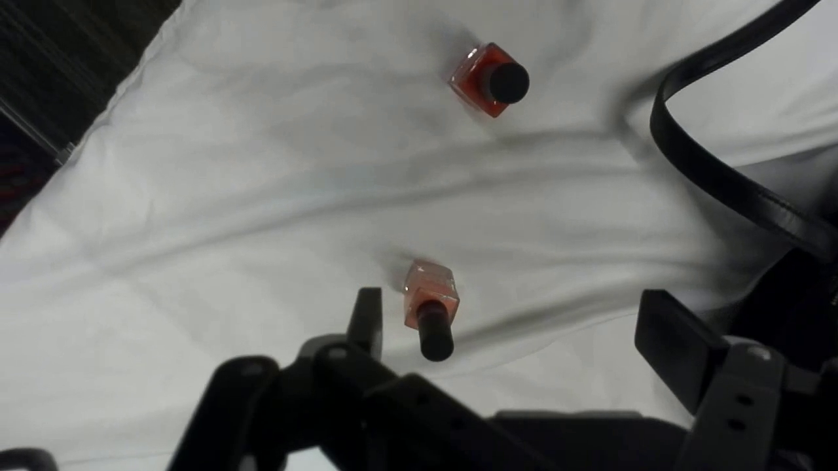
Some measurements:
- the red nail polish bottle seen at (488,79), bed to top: 2.6 inches
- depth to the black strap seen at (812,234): 8.5 inches
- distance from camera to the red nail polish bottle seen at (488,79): 8.4 inches
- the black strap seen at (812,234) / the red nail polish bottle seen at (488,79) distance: 6.3 inches
